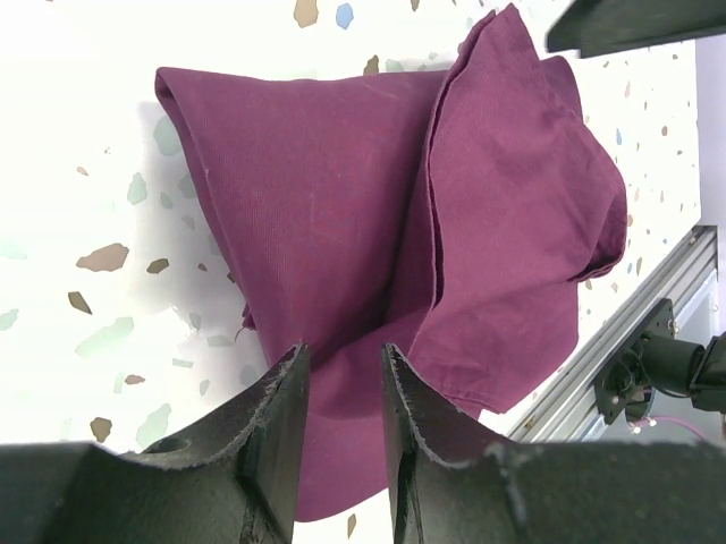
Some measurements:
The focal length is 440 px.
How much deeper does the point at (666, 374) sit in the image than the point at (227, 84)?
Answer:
Around 13.0 in
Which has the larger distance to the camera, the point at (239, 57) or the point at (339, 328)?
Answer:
The point at (239, 57)
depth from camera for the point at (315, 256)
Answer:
Around 7.2 in
